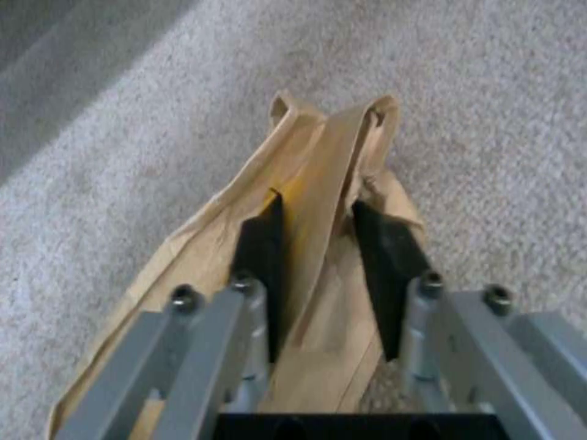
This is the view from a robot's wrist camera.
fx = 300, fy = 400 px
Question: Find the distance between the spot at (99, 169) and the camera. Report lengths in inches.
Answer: 9.0 in

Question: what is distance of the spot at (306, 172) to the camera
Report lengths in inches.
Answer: 5.6 in

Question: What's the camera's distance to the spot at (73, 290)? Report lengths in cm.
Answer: 19.7 cm

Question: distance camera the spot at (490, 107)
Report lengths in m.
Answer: 0.158 m

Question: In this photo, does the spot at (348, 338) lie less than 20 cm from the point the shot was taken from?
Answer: yes

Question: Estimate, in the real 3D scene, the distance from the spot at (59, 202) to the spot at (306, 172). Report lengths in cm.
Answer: 20.8 cm

